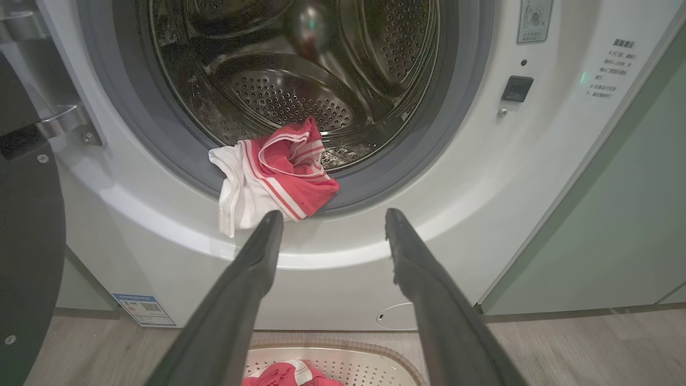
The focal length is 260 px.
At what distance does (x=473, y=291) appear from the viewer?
425 mm

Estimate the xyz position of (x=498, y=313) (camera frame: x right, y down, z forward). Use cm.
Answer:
(29.8, 24.0, 49.1)

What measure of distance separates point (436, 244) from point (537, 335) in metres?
0.451

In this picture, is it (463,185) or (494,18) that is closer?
(494,18)

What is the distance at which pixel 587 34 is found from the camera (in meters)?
0.188

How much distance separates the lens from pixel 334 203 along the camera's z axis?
0.320m

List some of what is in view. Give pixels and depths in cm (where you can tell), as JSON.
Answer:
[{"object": "washing machine door", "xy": [27, 240]}, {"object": "grey gasket", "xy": [161, 156], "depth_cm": 26.7}, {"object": "red-and-white striped garment", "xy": [274, 171], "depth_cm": 31.2}, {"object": "steel drum", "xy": [300, 91]}]

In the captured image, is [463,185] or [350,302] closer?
[463,185]

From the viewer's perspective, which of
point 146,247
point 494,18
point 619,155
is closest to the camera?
point 494,18

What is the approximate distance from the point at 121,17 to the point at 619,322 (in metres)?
1.041

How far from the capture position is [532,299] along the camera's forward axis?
1.516 feet

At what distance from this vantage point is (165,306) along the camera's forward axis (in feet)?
1.444

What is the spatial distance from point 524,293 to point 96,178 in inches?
25.15

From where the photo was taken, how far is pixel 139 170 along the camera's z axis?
278 mm

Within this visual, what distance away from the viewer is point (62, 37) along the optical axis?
192mm

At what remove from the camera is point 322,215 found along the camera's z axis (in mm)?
330

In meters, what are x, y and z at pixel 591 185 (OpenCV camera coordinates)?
(0.289, -0.003, 0.291)

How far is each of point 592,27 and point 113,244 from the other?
1.785 feet
